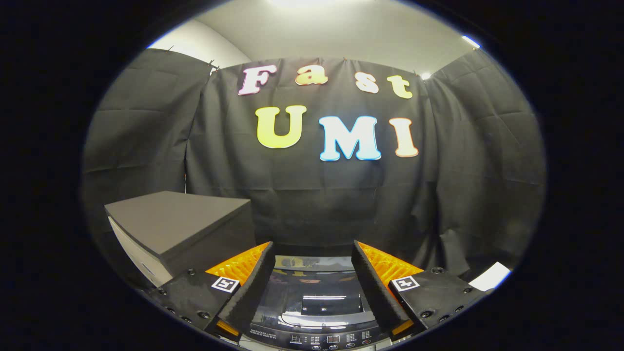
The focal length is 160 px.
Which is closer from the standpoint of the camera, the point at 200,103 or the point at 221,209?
the point at 221,209

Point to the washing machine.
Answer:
(317, 312)

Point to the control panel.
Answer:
[321, 337]

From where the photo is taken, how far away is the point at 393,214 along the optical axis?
35.39 inches

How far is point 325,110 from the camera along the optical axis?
2.959 ft

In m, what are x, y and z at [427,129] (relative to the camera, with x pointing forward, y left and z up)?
(0.856, -0.769, 0.417)

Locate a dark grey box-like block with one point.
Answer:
[180,226]

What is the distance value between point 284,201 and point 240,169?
0.35 m

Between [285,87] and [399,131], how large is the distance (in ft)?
2.76

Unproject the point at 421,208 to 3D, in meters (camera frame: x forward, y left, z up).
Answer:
(0.881, -0.695, -0.202)

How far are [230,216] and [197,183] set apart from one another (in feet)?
2.59

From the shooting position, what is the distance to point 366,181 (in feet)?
2.96

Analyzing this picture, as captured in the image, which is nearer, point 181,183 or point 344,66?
point 181,183

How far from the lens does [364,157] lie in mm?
898

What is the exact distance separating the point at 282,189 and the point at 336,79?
950mm

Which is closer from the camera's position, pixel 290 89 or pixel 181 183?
pixel 181 183

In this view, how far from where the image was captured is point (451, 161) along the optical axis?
2.341 feet

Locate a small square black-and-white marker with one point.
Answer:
(225, 284)

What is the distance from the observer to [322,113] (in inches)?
35.56

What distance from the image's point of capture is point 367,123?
0.90m

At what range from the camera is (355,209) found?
905 mm
